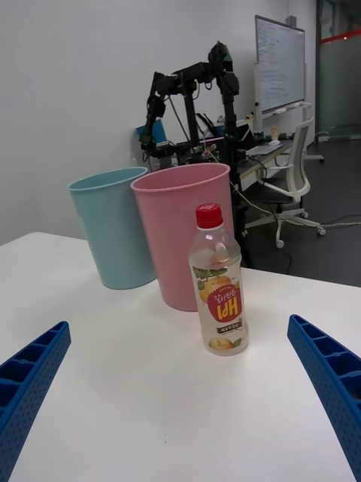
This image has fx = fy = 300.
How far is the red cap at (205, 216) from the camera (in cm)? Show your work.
Actual size ≈ 3.0 cm
Opposite edges: (196, 218), (221, 214)
Size in the image = √((221 − 196)² + (218 − 214)²) = 25 px
Depth = focal length × actual size ÷ size in the image = 300 × 3.0 ÷ 25 = 36.0 cm
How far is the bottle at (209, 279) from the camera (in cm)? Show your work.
Actual size ≈ 6.0 cm
Opposite edges: (193, 281), (240, 277)
Size in the image = √((240 − 193)² + (281 − 277)²) = 47 px
Depth = focal length × actual size ÷ size in the image = 300 × 6.0 ÷ 47 = 38.3 cm
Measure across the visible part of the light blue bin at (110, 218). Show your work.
Actual size ≈ 26.6 cm
Opposite edges: (106, 172), (129, 288)
Size in the image = √((129 − 106)² + (288 − 172)²) = 118 px
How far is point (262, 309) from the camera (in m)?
0.48
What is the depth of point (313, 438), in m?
0.29
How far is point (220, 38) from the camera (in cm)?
288.0
